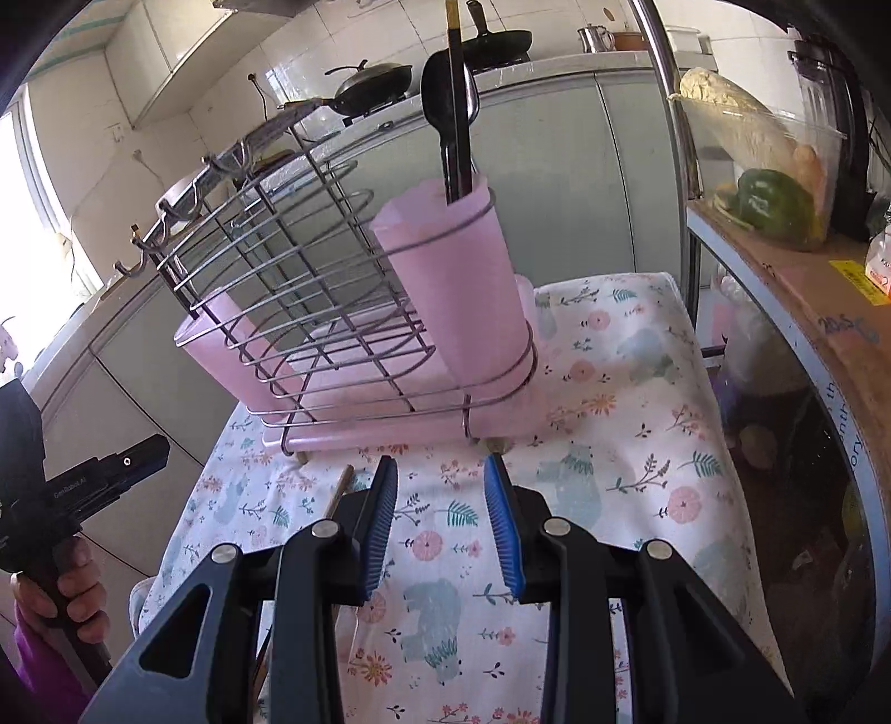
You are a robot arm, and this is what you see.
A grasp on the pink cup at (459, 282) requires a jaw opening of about fifty-three millimetres.
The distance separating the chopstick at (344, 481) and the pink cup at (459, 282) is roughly one hundred eighty-five millimetres.
